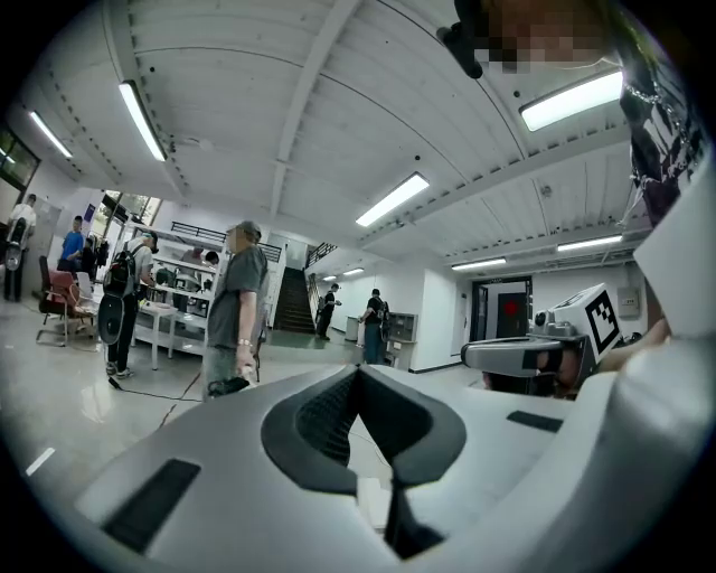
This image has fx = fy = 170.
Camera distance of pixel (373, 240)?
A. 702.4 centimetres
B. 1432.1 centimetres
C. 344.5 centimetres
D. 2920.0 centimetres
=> C. 344.5 centimetres
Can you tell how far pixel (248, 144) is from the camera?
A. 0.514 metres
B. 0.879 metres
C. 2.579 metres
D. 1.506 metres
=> D. 1.506 metres
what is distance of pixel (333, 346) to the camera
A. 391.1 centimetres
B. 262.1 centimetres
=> A. 391.1 centimetres
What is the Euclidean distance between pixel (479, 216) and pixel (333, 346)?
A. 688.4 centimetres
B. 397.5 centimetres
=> B. 397.5 centimetres
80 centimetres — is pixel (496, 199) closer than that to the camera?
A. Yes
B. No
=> B. No
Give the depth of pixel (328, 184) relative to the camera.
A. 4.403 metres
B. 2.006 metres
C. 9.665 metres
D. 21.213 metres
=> B. 2.006 metres
